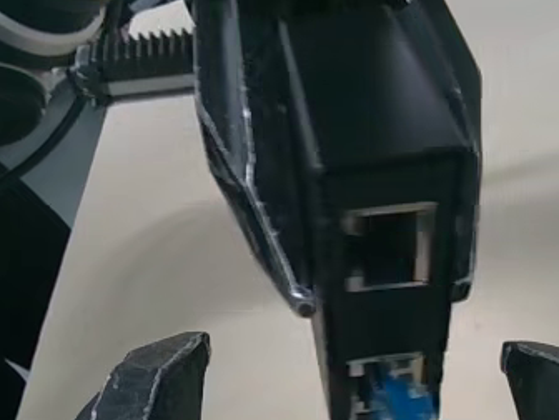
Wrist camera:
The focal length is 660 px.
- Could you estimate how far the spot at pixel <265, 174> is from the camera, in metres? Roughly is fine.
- Looks like 0.09 metres.
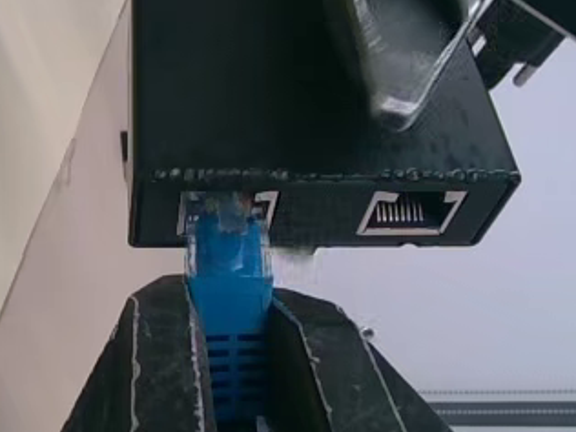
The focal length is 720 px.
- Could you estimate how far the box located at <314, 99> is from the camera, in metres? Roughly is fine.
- Looks like 0.10 metres.
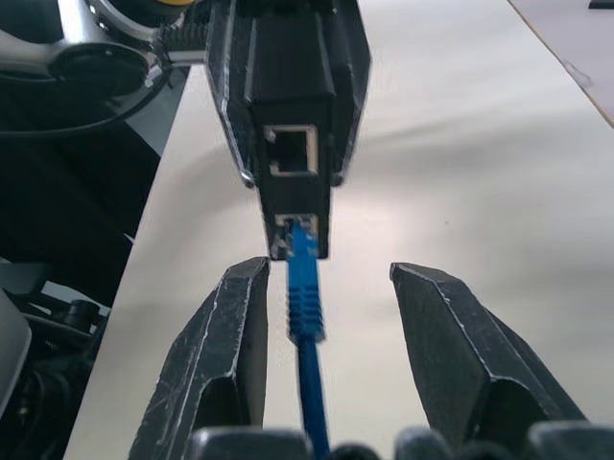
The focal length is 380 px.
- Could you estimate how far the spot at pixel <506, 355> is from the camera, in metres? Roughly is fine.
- Looks like 0.06 metres.
